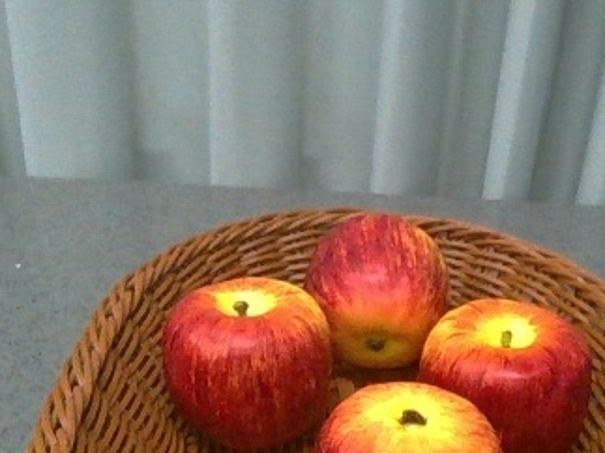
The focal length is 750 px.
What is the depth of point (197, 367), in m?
0.29
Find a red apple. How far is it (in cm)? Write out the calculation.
Location: (514, 356)
Opposite edges: (455, 309), (578, 437)
Span in pixels = √((578 - 455)² + (437 - 309)²) = 178 px
Actual span ≈ 7.0 cm
Distance from the camera = focal length · actual span / span in pixels = 750 · 7.0 / 178 = 29.5 cm
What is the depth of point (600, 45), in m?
0.62
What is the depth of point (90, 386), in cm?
27.5
